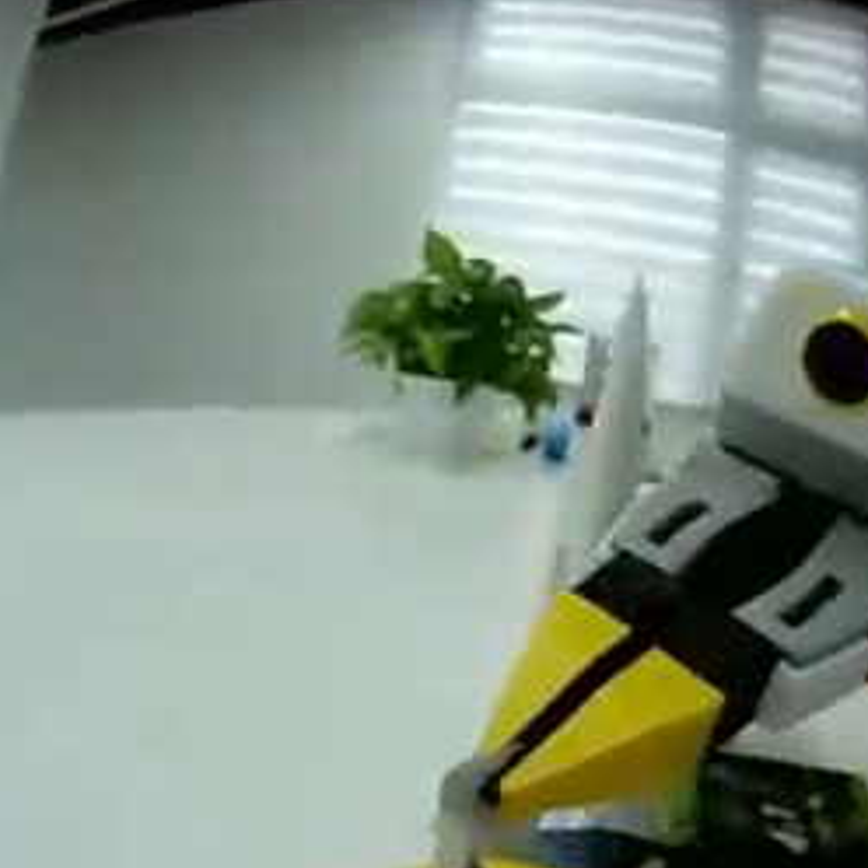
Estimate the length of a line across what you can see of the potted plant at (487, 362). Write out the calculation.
True size ≈ 31.4 cm
Edges: (407, 278), (537, 415)
Apparent size = √((537 - 407)² + (415 - 278)²) = 189 px
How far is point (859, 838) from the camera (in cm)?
22.0
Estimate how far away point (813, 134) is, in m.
2.126
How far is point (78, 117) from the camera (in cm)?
274.0
